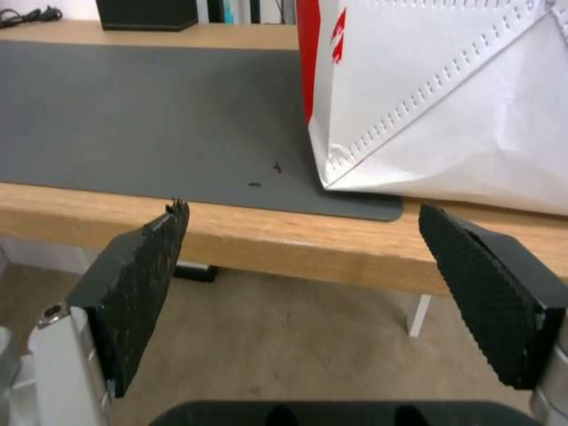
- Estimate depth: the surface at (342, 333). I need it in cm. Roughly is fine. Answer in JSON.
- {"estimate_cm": 106}
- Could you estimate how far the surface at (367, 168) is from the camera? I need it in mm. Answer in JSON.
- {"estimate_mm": 211}
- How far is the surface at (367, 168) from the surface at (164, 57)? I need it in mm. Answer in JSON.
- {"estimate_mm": 436}
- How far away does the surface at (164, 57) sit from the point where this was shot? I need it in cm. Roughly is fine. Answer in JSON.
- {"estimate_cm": 50}
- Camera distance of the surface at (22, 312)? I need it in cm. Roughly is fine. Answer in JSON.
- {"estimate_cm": 116}
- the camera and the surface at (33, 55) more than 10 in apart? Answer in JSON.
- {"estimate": true}
